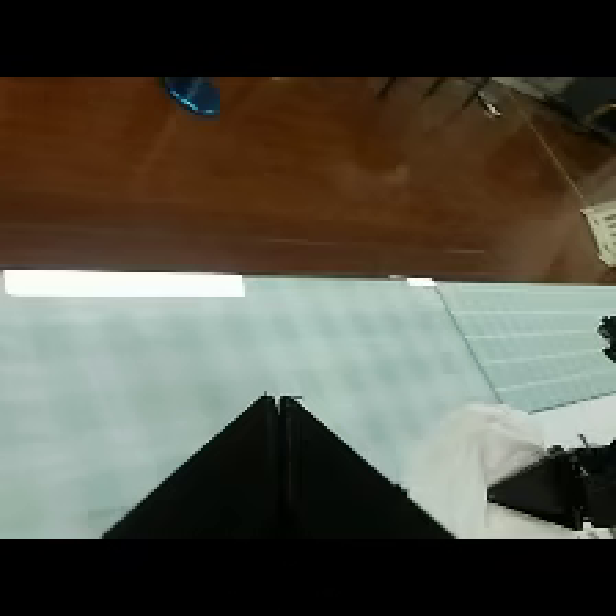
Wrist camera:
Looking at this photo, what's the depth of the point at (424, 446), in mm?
approximately 862 millimetres
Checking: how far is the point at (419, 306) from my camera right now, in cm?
approximately 104.4 centimetres
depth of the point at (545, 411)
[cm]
approximately 106.7 centimetres
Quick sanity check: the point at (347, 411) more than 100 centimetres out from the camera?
no
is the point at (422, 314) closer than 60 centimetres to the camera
no
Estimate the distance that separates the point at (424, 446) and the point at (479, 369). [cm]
approximately 23.9 centimetres
